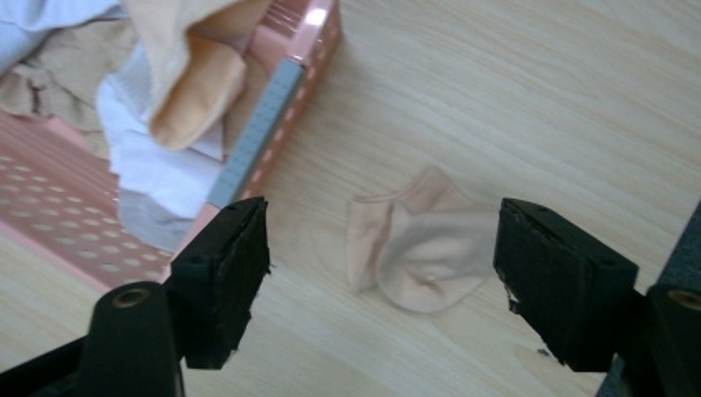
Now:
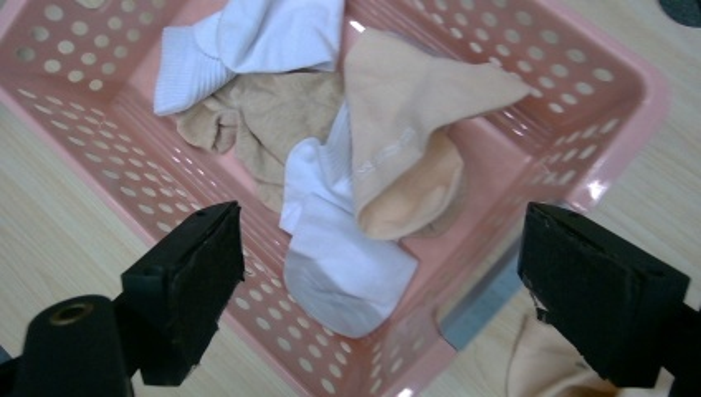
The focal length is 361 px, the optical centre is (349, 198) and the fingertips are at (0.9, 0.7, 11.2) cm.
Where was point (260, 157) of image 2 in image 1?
[77, 109]
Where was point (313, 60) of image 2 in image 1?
[104, 5]
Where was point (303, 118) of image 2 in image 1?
[107, 63]
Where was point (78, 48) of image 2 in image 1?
out of view
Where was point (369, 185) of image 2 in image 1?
[157, 99]
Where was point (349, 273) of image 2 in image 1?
[180, 198]
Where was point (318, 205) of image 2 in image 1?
[135, 140]
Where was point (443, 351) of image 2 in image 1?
[207, 212]
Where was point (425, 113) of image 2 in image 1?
[182, 18]
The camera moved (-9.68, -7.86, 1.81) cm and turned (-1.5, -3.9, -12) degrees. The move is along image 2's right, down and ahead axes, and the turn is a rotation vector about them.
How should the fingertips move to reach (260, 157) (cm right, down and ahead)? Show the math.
Match in image 1: (77, 109)
Lens distortion: small
Without the rotation = (77, 109) rotated by (1.5, 3.9, 12) degrees = (135, 53)
Disparity in x = 135 - 260 = -125 px
Pixels from centre = 135 - 349 = -214 px
Depth = (focal length · move right - pixels from centre · move ahead) / disparity = (361 · (-9.68) - (-214) · 1.81) / (-125) = (-3494.48 - (-387.34)) / (-125) = -3107.14 / (-125) = 24.9 cm
Right of the camera = (x - centre x) · depth / focal length = (260 - 349) · 24.9 / 361 = -6.1 cm
Down from the camera = (y - centre y) · depth / focal length = (157 - 198) · 24.9 / 361 = -2.8 cm
Offset = (right, down, depth) - fingertips = (-6.1, -2.8, 24.9) - (0.9, 0.7, 11.2) = (-7.0, -3.5, 13.7) cm
Between the fingers? no
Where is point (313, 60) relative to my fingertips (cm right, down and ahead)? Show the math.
Match in image 1: (104, 5)
Lens distortion: small
Without the rotation = (104, 5) rotated by (1.5, 3.9, 12) degrees = (179, -43)
Disparity in x = 179 - 313 = -134 px
Pixels from centre = 179 - 349 = -170 px
Depth = (focal length · move right - pixels from centre · move ahead) / disparity = (361 · (-9.68) - (-170) · 1.81) / (-134) = (-3494.48 - (-307.7)) / (-134) = -3186.78 / (-134) = 23.8 cm
Right of the camera = (x - centre x) · depth / focal length = (313 - 349) · 23.8 / 361 = -2.4 cm
Down from the camera = (y - centre y) · depth / focal length = (60 - 198) · 23.8 / 361 = -9.1 cm
Offset = (right, down, depth) - fingertips = (-2.4, -9.1, 23.8) - (0.9, 0.7, 11.2) = (-3.3, -9.8, 12.6) cm
Between the fingers? no
